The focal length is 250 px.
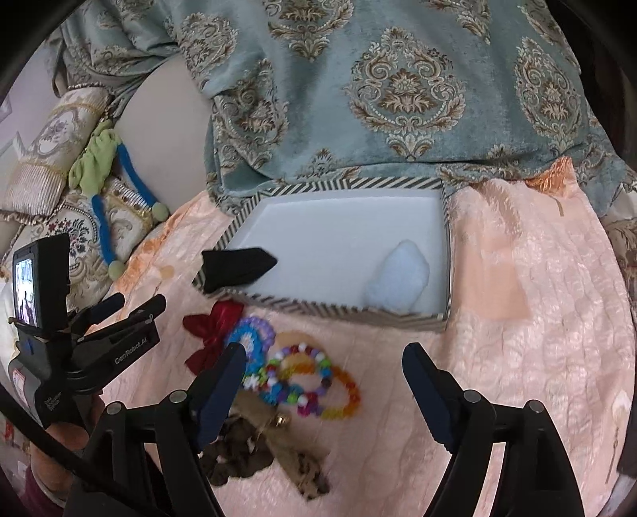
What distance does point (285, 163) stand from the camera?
471mm

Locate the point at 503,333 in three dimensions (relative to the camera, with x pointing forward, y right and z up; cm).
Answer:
(18.0, 17.1, -4.8)

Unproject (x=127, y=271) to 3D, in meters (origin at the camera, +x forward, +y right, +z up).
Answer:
(0.481, -0.489, 0.029)

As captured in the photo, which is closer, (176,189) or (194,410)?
(194,410)

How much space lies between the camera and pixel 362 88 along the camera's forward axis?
0.327m

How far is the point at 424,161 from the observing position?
1.205ft

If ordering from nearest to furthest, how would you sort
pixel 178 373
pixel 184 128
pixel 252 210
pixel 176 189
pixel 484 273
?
1. pixel 484 273
2. pixel 178 373
3. pixel 252 210
4. pixel 184 128
5. pixel 176 189

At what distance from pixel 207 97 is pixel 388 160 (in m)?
0.403

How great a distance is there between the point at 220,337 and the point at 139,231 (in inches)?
27.08

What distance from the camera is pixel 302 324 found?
0.880 feet

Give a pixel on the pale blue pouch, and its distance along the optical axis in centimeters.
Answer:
(400, 278), 21.5 centimeters

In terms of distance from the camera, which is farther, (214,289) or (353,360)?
(214,289)

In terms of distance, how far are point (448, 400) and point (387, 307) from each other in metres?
0.149

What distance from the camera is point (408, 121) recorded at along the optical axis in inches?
13.31

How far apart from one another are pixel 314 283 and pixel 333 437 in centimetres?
17.8

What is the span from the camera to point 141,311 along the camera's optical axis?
16.8 cm

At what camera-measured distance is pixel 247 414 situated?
181 millimetres

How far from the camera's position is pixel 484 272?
0.233 meters
